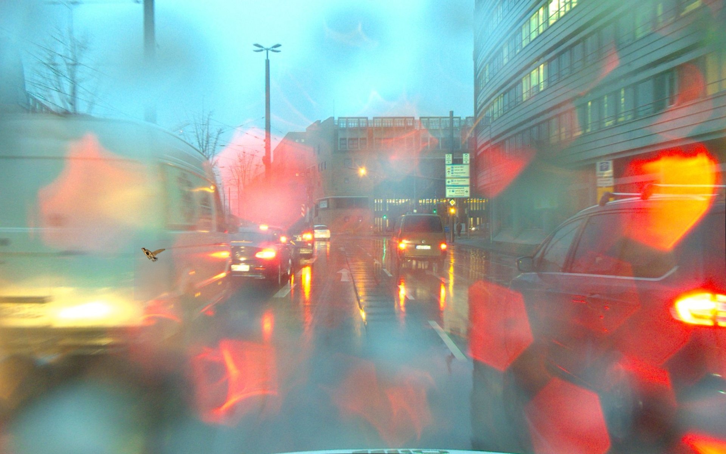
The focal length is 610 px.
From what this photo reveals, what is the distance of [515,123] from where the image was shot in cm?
3152

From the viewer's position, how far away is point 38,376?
578 cm

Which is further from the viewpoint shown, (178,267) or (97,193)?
(178,267)

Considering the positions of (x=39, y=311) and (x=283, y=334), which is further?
(x=283, y=334)

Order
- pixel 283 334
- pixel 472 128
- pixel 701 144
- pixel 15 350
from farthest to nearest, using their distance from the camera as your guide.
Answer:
1. pixel 472 128
2. pixel 701 144
3. pixel 283 334
4. pixel 15 350

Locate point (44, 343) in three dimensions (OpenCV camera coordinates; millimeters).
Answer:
(-3090, 1093, 5821)

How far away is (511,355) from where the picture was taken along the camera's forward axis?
31299 millimetres

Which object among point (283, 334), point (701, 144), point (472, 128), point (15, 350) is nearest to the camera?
point (15, 350)

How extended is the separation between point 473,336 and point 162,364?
51.7m

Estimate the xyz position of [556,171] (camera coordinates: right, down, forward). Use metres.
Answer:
(9.70, -2.56, 31.54)

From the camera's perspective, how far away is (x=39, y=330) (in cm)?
583

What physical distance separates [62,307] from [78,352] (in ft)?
1.44

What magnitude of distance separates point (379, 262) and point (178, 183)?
15.3 meters

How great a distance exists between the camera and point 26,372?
569cm

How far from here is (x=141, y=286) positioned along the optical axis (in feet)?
19.4

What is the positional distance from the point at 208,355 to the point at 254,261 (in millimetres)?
8081

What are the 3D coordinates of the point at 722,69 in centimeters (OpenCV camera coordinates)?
(848, -352, 1462)

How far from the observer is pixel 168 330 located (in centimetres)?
600

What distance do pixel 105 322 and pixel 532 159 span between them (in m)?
27.9

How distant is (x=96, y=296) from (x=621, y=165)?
2154cm

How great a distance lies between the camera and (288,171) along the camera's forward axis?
2934 cm

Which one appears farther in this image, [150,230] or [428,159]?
[428,159]

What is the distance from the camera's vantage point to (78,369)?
5.77 m
